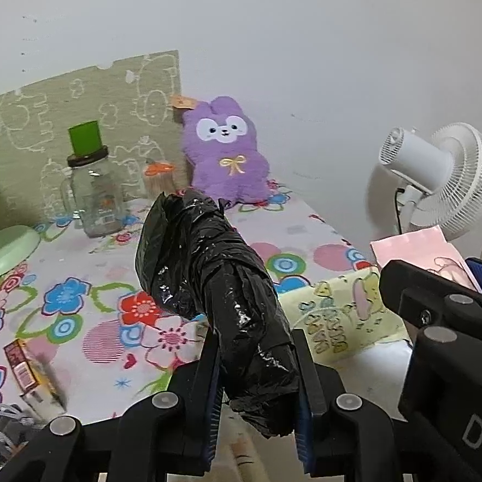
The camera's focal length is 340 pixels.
Q: If the green lid seen at 84,135 and the black plastic bag roll seen at 193,263 were packed into a tray keeping their left-to-right order from the photo, which end would the green lid seen at 84,135 go in, right or left?
A: Left.
Q: If I exchange the positions of the green lid seen at 84,135 and the purple plush bunny seen at 218,133, which way does the green lid seen at 84,135 travel in this photo, right or left?
A: Right.
Q: Zoomed in at the bottom of this image and scrolling up, which of the green lid seen at 84,135 or the black plastic bag roll seen at 193,263 comes into view first?
A: The black plastic bag roll.
Q: If an editor dragged the two together until they overlapped, respecting occlusion by depth, which of the green lid seen at 84,135 or the black plastic bag roll seen at 193,263 would get covered?
A: The green lid.
